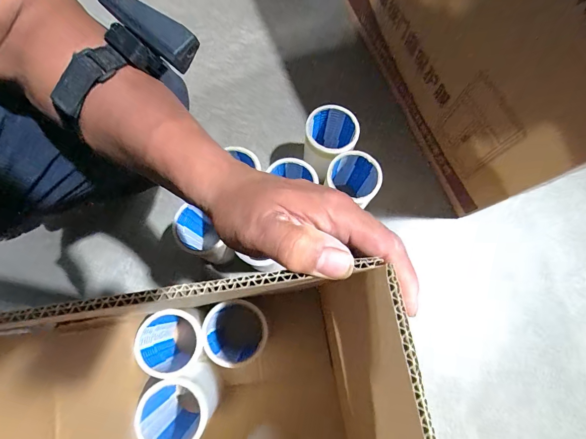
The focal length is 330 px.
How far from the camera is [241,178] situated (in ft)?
0.70

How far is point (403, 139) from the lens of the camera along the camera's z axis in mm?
681

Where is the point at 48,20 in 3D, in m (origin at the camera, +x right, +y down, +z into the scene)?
(-0.177, -0.144, 0.235)

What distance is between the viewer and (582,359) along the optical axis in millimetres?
627

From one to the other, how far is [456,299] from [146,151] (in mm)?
627

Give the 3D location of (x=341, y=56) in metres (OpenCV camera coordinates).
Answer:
(0.118, -0.397, 0.791)

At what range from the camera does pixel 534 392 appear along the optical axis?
610 mm

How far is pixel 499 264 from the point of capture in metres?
0.66

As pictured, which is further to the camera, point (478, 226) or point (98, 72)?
point (478, 226)

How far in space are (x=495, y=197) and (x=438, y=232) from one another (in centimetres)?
12.1

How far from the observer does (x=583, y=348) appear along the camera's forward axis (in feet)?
2.07

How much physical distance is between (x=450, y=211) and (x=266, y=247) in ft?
1.95

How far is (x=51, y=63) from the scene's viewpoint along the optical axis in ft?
0.80

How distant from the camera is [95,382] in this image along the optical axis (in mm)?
412

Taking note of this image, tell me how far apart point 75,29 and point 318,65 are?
716 millimetres

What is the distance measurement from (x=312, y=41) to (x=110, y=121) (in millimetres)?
698

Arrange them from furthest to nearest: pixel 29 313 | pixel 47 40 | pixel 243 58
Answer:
pixel 243 58 > pixel 47 40 > pixel 29 313

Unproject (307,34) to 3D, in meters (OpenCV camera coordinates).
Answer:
(0.034, -0.450, 0.795)

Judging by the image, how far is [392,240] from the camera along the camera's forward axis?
18.8cm

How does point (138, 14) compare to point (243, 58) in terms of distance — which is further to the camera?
point (243, 58)

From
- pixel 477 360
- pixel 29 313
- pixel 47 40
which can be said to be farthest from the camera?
pixel 477 360

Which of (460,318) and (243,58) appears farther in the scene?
(243,58)

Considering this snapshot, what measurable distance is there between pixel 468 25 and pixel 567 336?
60.8 cm
